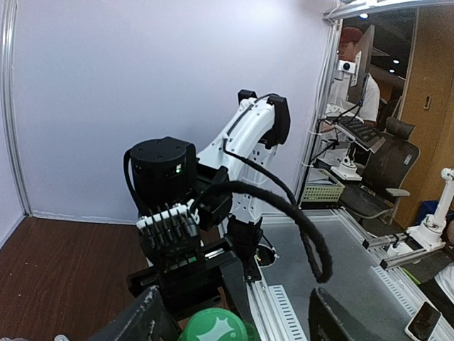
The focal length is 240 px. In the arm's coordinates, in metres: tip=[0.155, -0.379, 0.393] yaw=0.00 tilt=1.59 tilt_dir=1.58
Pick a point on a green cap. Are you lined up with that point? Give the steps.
Green cap: at (215, 323)
Spot straight below the gripper: (232, 315)
Error right in the image ≈ -0.008 m
Error up in the image ≈ -0.004 m
Image right, in the arm's axes = (cos(yaw), sin(yaw)) = (cos(0.00), sin(0.00)) = (1.000, 0.000)
Image up, in the arm's axes = (-sin(yaw), cos(yaw)) = (0.000, 1.000)
Move = error right × image right + error up × image up = -0.008 × (1.000, 0.000) + (-0.004) × (0.000, 1.000) = (-0.008, -0.004) m
Target = tip + move = (0.155, -0.379) + (-0.008, -0.004) = (0.147, -0.383) m
Distance to move = √((-0.008)² + (-0.004)²) = 0.009 m
Lined up (within 0.02 m)? 0.009 < 0.02, so yes
